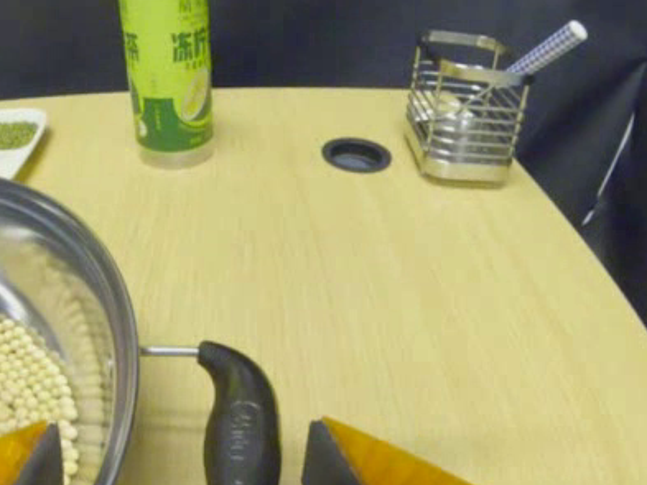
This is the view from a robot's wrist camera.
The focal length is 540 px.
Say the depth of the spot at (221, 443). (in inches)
5.4 in.
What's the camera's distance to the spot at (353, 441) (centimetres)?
13.2 cm.
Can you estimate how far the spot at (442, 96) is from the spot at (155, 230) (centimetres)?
23.4 cm.
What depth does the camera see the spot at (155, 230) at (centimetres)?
32.1 cm.
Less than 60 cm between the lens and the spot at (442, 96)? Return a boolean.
True
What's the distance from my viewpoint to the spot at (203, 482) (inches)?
7.3 in.
